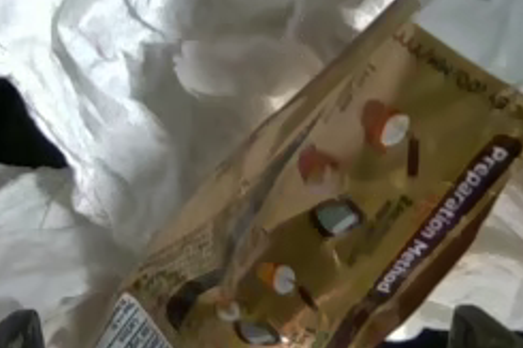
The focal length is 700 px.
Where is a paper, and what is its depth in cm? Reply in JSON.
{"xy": [156, 7], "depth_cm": 9.7}
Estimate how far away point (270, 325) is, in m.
0.079
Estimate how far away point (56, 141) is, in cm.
9.3
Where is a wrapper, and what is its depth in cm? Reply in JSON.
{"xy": [327, 225], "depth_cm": 7.6}
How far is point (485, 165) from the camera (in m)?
0.070
